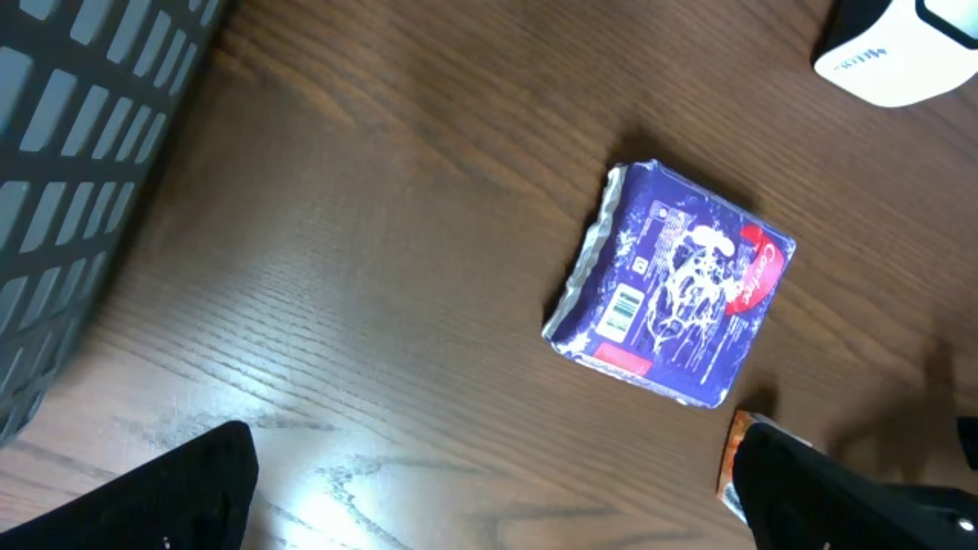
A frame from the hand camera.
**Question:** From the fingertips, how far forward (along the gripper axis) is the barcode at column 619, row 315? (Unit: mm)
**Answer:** Approx. 185 millimeters.

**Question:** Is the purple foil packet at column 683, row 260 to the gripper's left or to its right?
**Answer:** Right.

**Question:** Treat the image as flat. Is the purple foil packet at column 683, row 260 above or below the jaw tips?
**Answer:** Above.

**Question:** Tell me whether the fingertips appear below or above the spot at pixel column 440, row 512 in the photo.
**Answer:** Above.

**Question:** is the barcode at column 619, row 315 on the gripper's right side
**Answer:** Yes.

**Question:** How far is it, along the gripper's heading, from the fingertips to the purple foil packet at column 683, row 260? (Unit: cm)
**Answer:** Approx. 20.3 centimeters.

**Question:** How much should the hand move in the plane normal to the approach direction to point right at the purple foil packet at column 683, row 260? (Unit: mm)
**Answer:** 116 millimeters right, 51 millimeters down.

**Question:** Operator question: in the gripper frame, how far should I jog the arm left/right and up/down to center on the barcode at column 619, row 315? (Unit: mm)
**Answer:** 76 millimeters right, 79 millimeters down.

